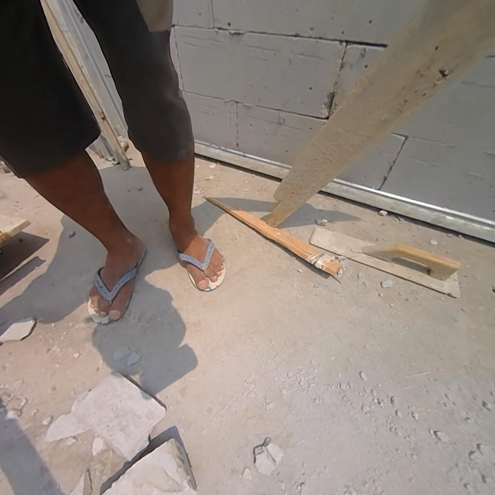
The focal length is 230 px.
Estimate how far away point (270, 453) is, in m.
0.37
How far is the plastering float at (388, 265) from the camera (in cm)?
63.5
